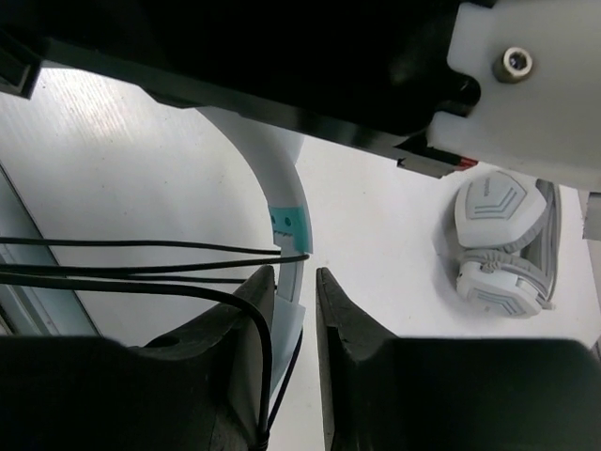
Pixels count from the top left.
direct distance the point at (541, 266)–the point at (211, 286) (millimetres) = 372
direct distance the point at (394, 245)–the point at (574, 251) (millimetres) = 416
direct distance the point at (195, 178)–the point at (447, 307) (millimetres) = 340
the point at (297, 365) distance to camera (millimetres) = 350
measured depth of the point at (574, 251) (millimetres) = 621
